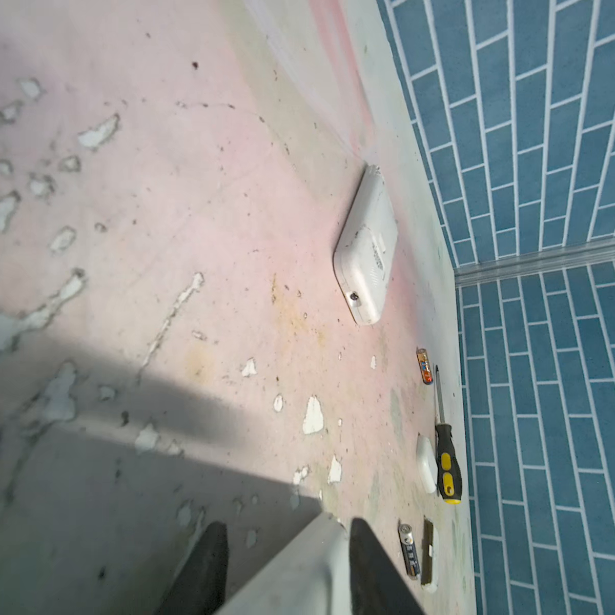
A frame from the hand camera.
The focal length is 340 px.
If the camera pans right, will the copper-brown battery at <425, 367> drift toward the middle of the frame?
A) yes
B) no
A) yes
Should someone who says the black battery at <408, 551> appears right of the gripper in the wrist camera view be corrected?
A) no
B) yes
A) no
